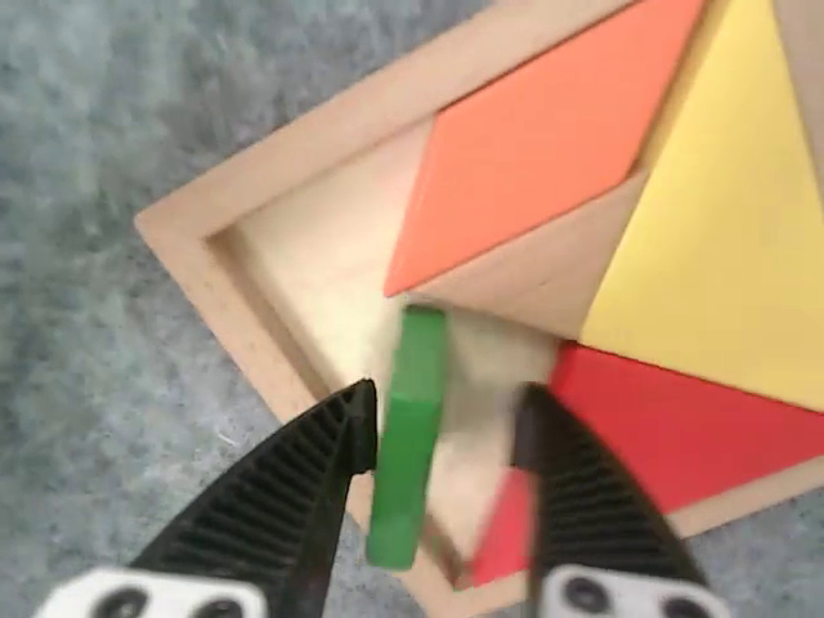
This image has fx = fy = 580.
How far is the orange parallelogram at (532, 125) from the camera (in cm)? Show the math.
Actual size ≈ 2.6 cm
Edge pixels: (504, 76), (577, 205)
Size in pixels = √((577 − 504)² + (205 − 76)²) = 148 px
Depth = focal length × actual size / size in pixels = 580 × 2.6 / 148 = 10.2 cm
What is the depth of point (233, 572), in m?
0.08
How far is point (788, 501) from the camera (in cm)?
14.2
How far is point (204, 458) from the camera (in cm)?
14.0
